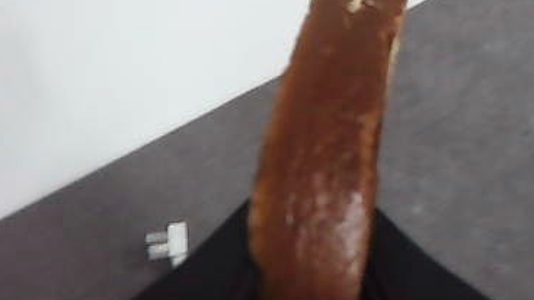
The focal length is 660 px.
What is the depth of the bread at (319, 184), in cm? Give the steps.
Actual span ≈ 1.6 cm
Opposite edges: (256, 175), (374, 193)
Span in pixels = √((374 − 256)² + (193 − 175)²) = 119 px
Depth = focal length × actual span ÷ span in pixels = 660 × 1.6 ÷ 119 = 8.9 cm
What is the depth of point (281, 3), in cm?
83.3
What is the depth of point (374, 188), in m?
0.088
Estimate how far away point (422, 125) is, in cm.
80.9
